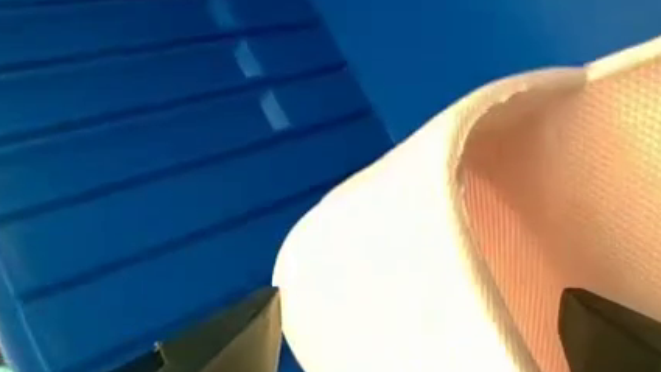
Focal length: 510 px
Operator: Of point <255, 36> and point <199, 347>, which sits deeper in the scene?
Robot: Point <255, 36>.
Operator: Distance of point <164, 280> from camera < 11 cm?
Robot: No.
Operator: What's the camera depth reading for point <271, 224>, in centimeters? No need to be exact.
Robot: 24 cm.
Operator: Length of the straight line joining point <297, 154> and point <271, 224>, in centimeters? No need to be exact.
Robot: 4 cm.
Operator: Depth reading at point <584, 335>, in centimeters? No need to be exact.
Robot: 9 cm.
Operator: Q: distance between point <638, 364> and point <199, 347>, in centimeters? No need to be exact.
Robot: 7 cm.
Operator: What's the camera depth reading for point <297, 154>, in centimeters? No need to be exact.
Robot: 26 cm.
